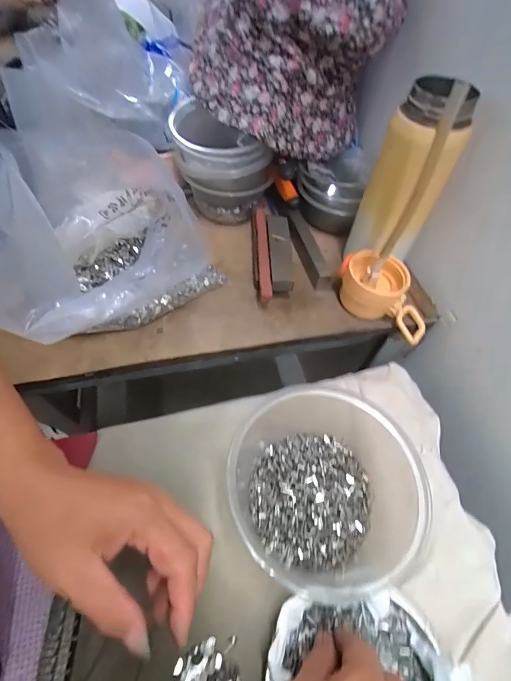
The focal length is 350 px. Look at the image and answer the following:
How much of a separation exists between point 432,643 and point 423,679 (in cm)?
2.3

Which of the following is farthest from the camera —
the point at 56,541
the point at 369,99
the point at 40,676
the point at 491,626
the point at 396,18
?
the point at 369,99

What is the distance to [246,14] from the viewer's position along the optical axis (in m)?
0.327

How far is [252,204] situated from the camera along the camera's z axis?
44.0 cm

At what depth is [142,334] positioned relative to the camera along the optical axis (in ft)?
1.162

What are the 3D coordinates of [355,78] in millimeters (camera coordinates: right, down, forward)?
(110, -289, 386)

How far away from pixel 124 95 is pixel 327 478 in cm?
43.4

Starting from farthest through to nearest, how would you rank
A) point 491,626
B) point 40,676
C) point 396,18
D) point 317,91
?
1. point 317,91
2. point 396,18
3. point 491,626
4. point 40,676

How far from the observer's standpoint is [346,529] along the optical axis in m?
0.276

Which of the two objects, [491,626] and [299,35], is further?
[299,35]

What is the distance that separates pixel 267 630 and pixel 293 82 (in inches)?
18.78

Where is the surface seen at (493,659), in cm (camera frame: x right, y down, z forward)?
(17.1, 23.0, 25.2)

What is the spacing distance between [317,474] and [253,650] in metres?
0.125

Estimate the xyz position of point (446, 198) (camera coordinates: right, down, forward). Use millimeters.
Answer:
(233, -173, 426)

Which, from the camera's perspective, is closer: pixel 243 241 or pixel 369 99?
pixel 243 241

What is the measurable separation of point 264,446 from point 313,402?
2.40 inches

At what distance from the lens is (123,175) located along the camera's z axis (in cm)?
39.5

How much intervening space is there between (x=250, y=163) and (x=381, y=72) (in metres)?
0.243

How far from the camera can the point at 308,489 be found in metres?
0.287

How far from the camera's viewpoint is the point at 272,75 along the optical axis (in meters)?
0.344

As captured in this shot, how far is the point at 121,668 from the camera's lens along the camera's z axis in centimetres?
22.8

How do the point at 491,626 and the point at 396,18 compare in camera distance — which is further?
the point at 396,18

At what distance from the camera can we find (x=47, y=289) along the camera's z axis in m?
0.309
